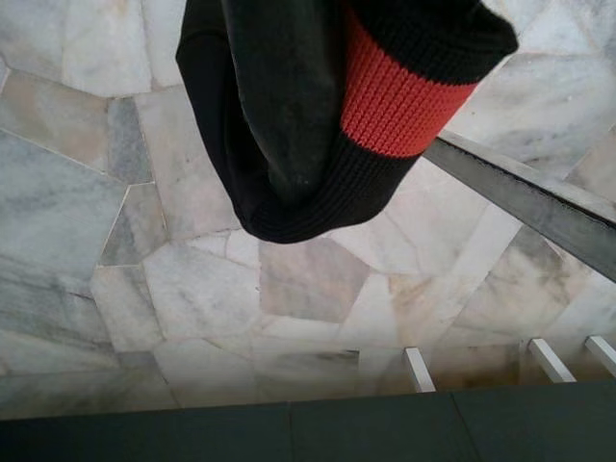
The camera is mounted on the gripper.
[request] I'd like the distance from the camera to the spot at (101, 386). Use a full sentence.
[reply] The spot at (101, 386) is at a depth of 104.7 centimeters.
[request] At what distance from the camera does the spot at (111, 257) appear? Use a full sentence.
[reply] The spot at (111, 257) appears at a camera distance of 84.8 centimeters.
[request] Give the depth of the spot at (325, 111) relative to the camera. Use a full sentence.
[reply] Measured from the camera, the spot at (325, 111) is 6.4 centimeters away.
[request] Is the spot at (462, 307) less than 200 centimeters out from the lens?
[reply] yes
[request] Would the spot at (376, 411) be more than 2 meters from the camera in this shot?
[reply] no
